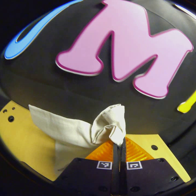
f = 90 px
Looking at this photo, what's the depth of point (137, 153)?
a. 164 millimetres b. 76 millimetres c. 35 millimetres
b
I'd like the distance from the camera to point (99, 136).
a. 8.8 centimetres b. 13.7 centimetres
b
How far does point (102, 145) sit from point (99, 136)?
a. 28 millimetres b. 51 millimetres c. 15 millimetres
a
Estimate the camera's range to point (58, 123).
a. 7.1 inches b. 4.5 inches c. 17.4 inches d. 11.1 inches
a
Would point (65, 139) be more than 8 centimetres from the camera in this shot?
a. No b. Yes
b
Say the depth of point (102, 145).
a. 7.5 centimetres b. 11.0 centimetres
b
